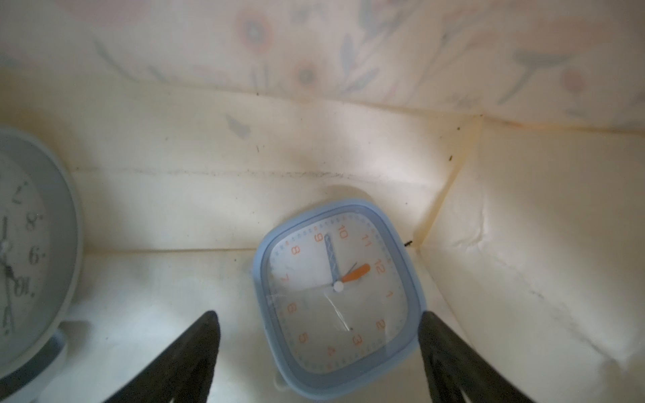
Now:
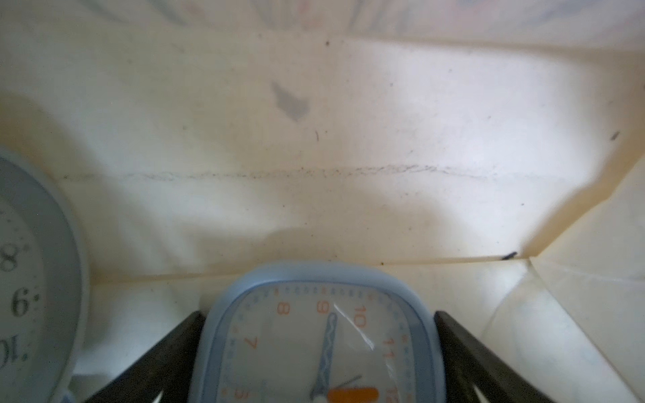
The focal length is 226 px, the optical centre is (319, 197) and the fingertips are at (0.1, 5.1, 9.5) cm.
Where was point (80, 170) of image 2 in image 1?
[88, 164]
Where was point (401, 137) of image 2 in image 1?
[315, 153]
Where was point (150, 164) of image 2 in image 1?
[140, 162]
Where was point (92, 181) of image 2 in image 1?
[96, 172]
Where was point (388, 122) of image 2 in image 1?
[305, 142]
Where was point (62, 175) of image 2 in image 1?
[75, 167]
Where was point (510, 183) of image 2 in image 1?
[392, 187]
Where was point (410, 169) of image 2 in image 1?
[325, 175]
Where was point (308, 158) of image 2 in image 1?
[252, 163]
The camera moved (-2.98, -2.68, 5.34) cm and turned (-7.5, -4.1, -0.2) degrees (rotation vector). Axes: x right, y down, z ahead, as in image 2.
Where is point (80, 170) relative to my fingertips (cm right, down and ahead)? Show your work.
In image 1: (88, 164)
Lens distortion: small
With the camera's turn undone = (88, 164) rotated by (7.5, 4.1, 0.2) degrees = (113, 136)
Disparity in y = 136 - 170 = -34 px
Pixels from centre = 136 - 197 = -61 px
Depth = (focal length × move down - pixels from centre × move ahead) / disparity = (226 × (-2.68) - (-61) × 5.34) / (-34) = (-605.68 - (-325.74)) / (-34) = -279.94 / (-34) = 8.2 cm
Right of the camera = (x - centre x) × depth / focal length = (80 - 319) × 8.2 / 226 = -8.7 cm
Down from the camera = (y - centre y) × depth / focal length = (170 - 197) × 8.2 / 226 = -1.0 cm
Offset = (right, down, depth) - fingertips = (-8.7, -1.0, 8.2) - (0.1, 5.1, 9.5) = (-8.8, -6.1, -1.3) cm
If I closed now, would that point be between the fingertips? no
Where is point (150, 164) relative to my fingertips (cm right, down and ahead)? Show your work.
In image 1: (140, 162)
Lens distortion: small
With the camera's turn undone = (140, 162) rotated by (7.5, 4.1, 0.2) degrees = (161, 133)
Disparity in y = 133 - 164 = -31 px
Pixels from centre = 133 - 197 = -64 px
Depth = (focal length × move down - pixels from centre × move ahead) / disparity = (226 × (-2.68) - (-64) × 5.34) / (-31) = (-605.68 - (-341.76)) / (-31) = -263.92 / (-31) = 8.5 cm
Right of the camera = (x - centre x) × depth / focal length = (150 - 319) × 8.5 / 226 = -6.4 cm
Down from the camera = (y - centre y) × depth / focal length = (164 - 197) × 8.5 / 226 = -1.2 cm
Offset = (right, down, depth) - fingertips = (-6.4, -1.2, 8.5) - (0.1, 5.1, 9.5) = (-6.5, -6.3, -1.0) cm
If I closed now, would that point be between the fingertips? no
